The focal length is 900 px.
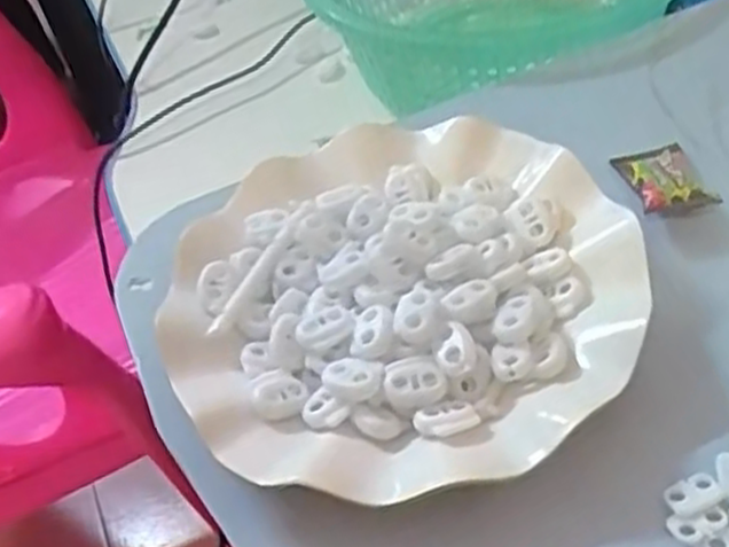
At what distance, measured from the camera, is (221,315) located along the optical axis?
13.65 inches

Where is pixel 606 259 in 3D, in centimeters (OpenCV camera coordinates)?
(9.3, -0.5, 34.3)

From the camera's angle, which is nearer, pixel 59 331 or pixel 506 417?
pixel 506 417

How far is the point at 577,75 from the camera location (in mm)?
459

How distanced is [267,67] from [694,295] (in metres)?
0.394

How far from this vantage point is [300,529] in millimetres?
298

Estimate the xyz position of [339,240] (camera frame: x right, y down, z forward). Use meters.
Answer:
(-0.010, -0.014, 0.366)

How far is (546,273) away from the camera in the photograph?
13.48 inches

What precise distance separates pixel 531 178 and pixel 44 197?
2.622 ft

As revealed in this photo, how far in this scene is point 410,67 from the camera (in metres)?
0.514

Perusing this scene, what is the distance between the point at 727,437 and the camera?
301 mm

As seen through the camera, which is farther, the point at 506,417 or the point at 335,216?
the point at 335,216

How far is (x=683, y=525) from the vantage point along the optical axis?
282 millimetres

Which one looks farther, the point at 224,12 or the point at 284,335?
the point at 224,12

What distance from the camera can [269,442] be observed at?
1.024 ft

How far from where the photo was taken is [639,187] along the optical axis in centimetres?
37.8

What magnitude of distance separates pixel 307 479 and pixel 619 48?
0.295m

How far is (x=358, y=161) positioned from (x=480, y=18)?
304 mm

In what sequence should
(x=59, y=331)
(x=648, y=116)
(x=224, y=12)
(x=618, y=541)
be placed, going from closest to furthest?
1. (x=618, y=541)
2. (x=648, y=116)
3. (x=59, y=331)
4. (x=224, y=12)

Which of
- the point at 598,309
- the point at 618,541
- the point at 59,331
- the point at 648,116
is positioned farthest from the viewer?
the point at 59,331

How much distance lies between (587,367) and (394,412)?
6.9cm

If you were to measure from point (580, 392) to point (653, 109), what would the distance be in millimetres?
181

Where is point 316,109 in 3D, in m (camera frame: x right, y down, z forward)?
(-0.034, -0.118, 0.650)
